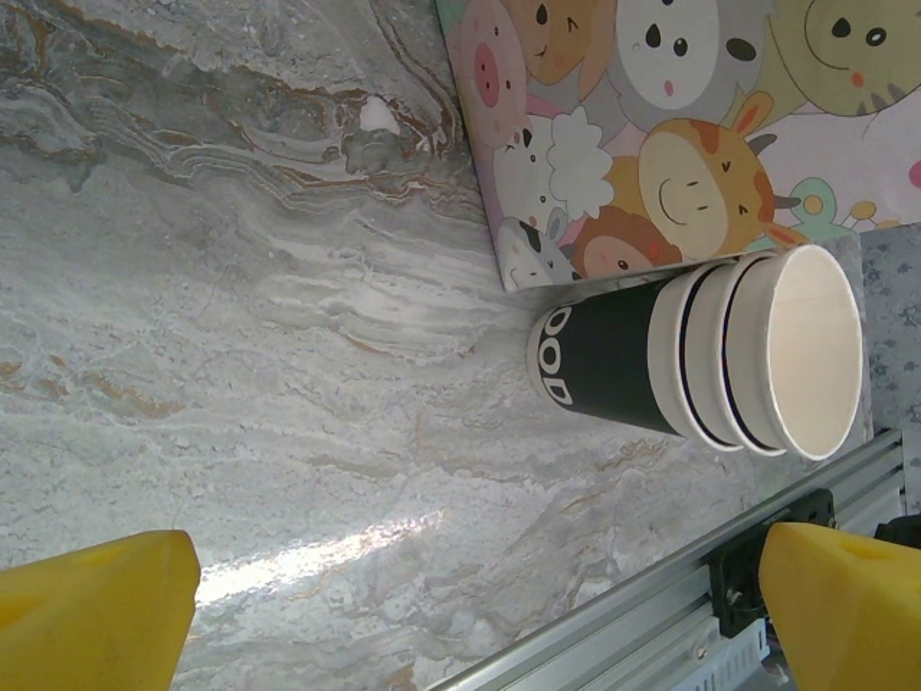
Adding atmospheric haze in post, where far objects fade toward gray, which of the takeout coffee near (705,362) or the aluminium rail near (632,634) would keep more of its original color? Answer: the takeout coffee
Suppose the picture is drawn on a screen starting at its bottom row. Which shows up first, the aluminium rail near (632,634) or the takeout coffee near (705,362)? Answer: the aluminium rail
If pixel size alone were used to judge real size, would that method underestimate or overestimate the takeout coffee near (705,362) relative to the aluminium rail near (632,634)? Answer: overestimate
